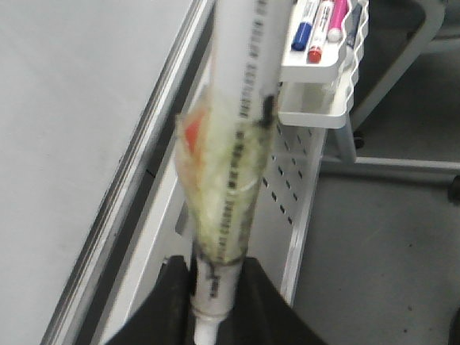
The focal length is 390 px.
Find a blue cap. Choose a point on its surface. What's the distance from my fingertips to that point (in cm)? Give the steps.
Where the fingertips would meet: pixel (213, 285), depth ≈ 11.6 cm
Blue cap: pixel (303, 33), depth ≈ 43.2 cm
Ahead = object depth − fingertip depth = 43.2 − 11.6 = 31.6 cm
Right of the fingertips ≈ 9.8 cm
Down from the fingertips ≈ -18.8 cm
Straight-line distance = √(ahead² + right² + down²) = √(31.6² + 9.8² + (-18.8)²) = 38.1 cm
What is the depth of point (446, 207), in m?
0.959
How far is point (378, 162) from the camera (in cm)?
100.8
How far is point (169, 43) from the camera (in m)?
0.270
